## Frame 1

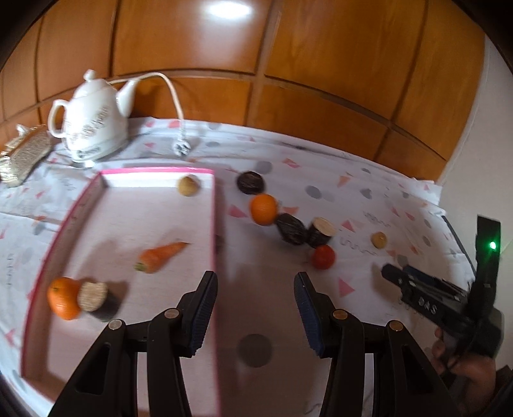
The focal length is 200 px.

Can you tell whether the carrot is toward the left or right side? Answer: Left
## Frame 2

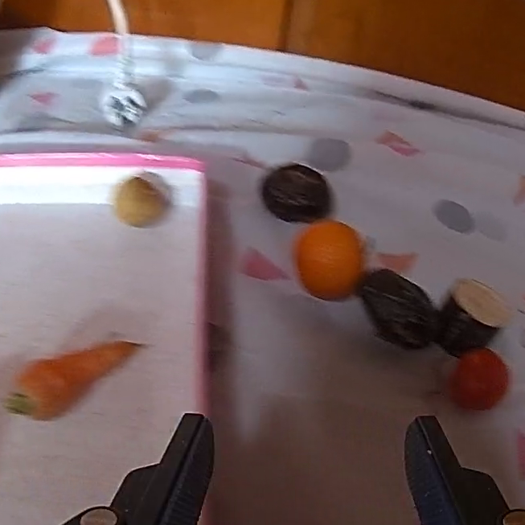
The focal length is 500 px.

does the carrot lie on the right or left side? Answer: Left
